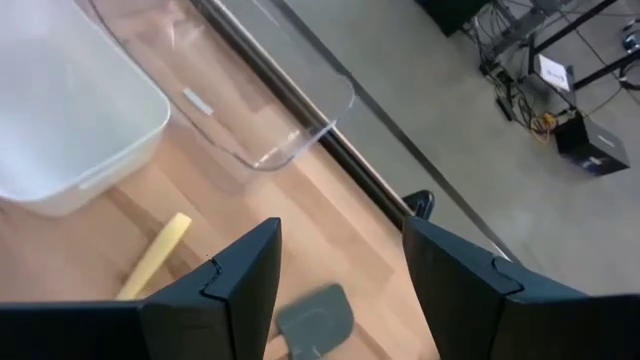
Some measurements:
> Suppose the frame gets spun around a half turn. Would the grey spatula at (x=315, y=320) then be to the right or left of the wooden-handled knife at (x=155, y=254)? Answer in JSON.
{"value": "left"}
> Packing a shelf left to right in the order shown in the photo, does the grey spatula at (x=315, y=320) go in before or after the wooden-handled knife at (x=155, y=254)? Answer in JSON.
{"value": "after"}
